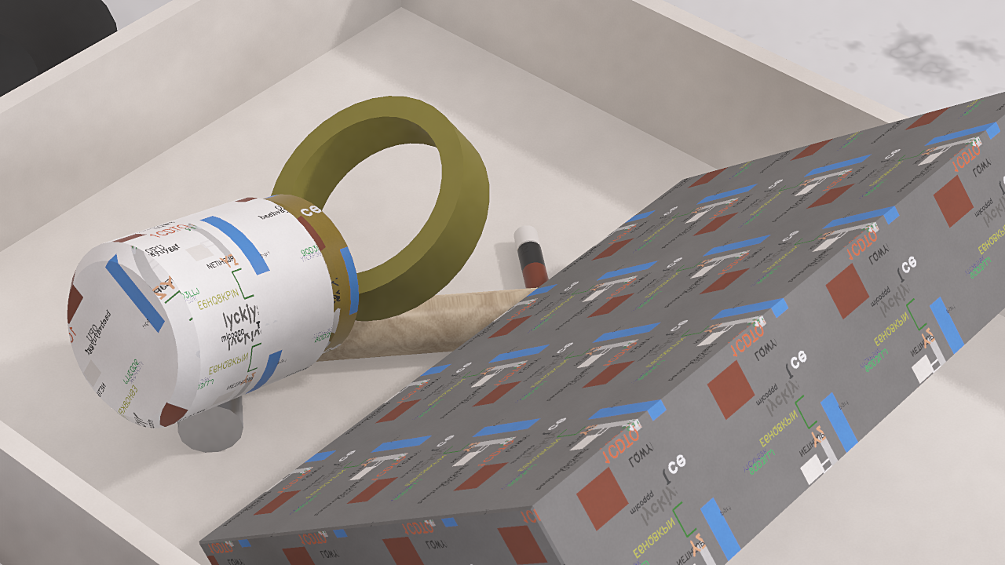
Planning a pinch grasp: is the jar narrower than the 15 cm finger gap? Answer in JSON.
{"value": true}

Tell me how long the jar is, end to end. (Unit: cm) Answer in JSON.
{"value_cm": 11.7}

Quick check: how far is the roll of tape seen at (x=449, y=213) from the jar seen at (x=210, y=307) (cm)? Answer in JSON.
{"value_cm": 12.1}

At what distance from the camera does the jar appear (cm)? Answer in JSON.
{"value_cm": 88.6}

